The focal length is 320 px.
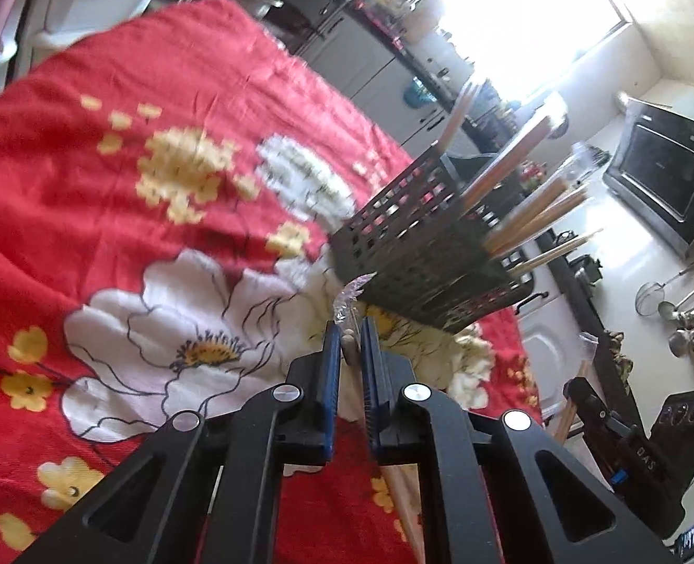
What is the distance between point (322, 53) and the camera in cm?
151.3

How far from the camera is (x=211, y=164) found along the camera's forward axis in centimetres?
20.1

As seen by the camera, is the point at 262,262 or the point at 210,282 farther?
the point at 262,262

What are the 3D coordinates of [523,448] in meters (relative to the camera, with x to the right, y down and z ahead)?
(0.038, 0.037, 0.056)

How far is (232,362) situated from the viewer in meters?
0.153

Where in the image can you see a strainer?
[650,299]

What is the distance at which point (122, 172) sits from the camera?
15.0cm

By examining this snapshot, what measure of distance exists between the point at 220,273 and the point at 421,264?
0.456 ft

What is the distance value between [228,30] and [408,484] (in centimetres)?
56.5

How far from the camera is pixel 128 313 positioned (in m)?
0.117

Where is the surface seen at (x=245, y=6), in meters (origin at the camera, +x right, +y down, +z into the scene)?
(-0.356, -0.946, 0.768)

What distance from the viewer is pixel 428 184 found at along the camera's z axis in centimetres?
21.6

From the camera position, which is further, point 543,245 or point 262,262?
point 543,245

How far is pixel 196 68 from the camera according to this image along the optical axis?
24.4 cm

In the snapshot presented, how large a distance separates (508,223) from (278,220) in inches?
6.82

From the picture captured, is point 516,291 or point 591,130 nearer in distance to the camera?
point 516,291

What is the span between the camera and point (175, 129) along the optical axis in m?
0.190

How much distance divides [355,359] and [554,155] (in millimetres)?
2677

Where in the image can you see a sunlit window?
(529, 1)
